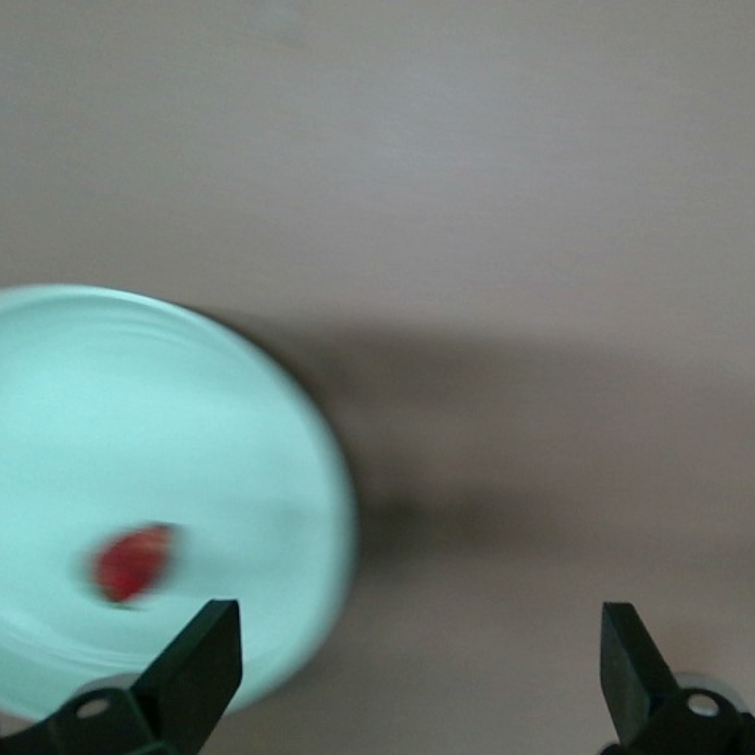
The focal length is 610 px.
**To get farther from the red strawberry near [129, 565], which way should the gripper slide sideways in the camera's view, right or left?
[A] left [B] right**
B

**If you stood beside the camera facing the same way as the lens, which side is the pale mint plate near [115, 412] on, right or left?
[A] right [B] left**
B

